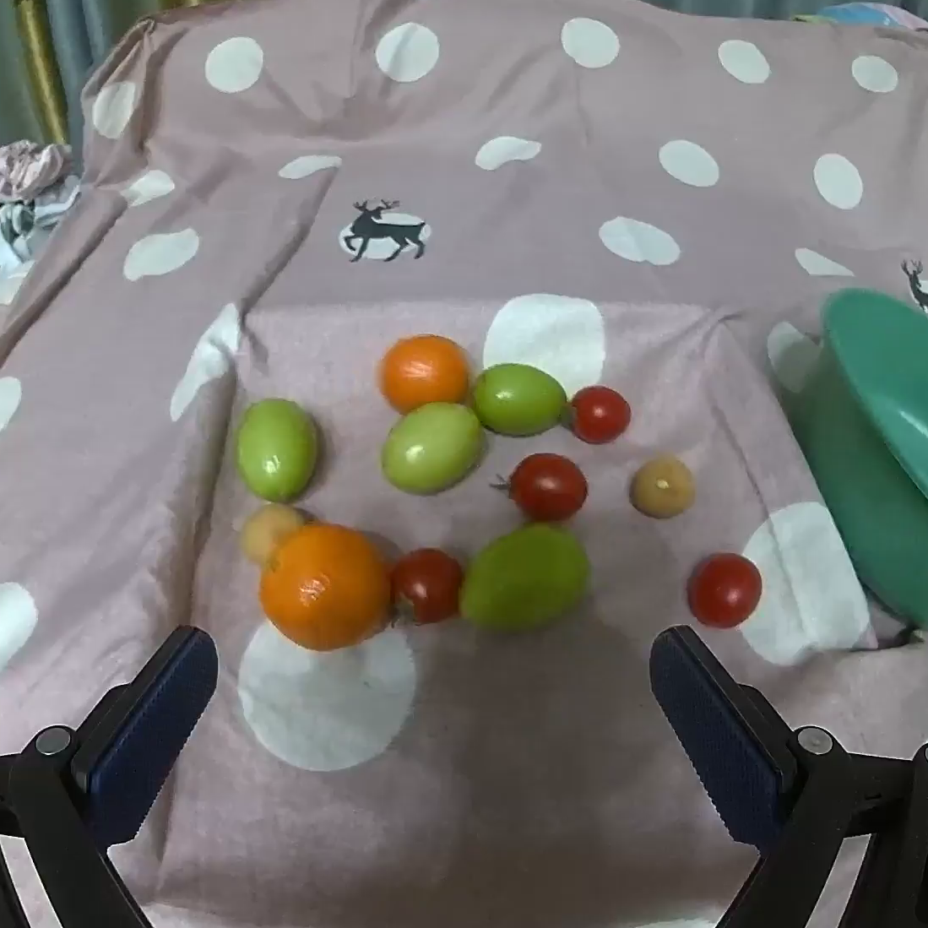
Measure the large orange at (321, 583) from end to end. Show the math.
True size ~ 4.3 cm
Endpoints: (290, 537), (360, 641)
Apparent size = sqrt((360 - 290)**2 + (641 - 537)**2) = 125 px
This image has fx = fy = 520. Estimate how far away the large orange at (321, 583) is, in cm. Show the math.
Depth = focal length * true size / apparent size = 520 * 4.3 / 125 = 17.9 cm
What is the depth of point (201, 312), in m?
0.308
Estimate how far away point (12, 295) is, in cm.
31.6
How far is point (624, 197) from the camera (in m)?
0.399
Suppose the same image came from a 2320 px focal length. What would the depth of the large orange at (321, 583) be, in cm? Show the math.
Depth = focal length * true size / apparent size = 2320 * 4.3 / 125 = 79.8 cm
